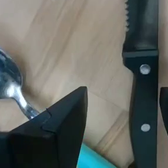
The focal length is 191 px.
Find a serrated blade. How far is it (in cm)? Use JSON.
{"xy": [140, 3], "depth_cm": 10.1}
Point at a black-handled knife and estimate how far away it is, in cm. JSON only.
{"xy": [144, 104], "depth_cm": 11.5}
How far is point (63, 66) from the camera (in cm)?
11.5
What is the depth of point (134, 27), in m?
0.104
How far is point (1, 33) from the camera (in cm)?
10.8
